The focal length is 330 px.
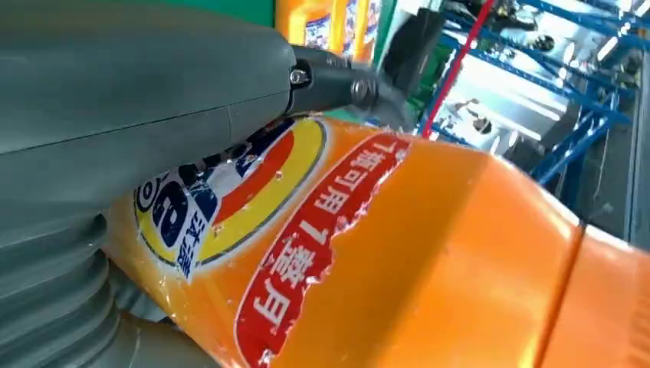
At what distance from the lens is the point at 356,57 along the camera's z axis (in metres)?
0.589
